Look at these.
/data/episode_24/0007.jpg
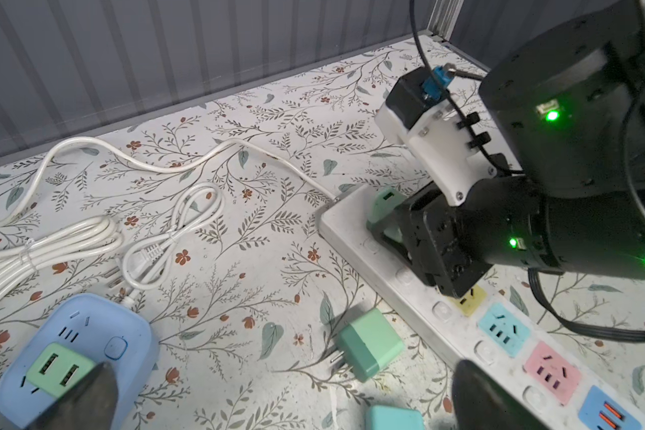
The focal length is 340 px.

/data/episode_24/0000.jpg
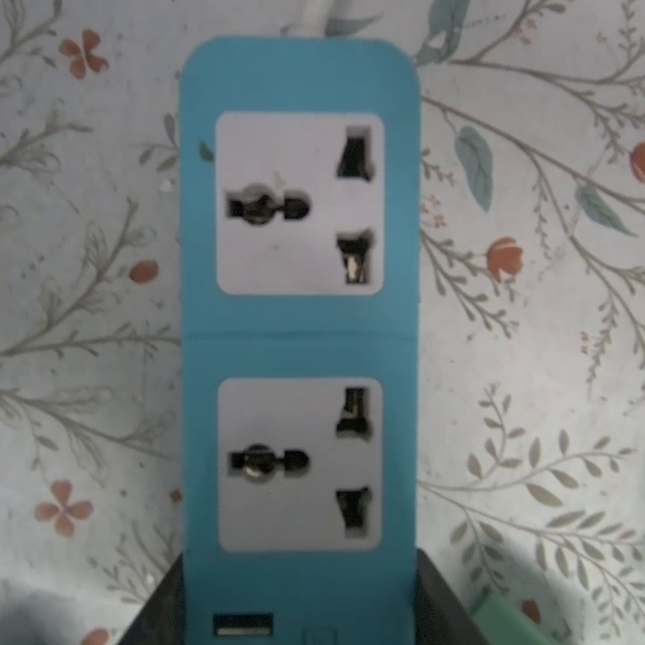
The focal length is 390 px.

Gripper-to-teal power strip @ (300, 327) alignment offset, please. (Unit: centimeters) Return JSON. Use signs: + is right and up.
{"right_cm": 0.1, "up_cm": 5.5}
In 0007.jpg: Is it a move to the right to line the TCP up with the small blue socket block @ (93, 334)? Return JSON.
{"value": false}
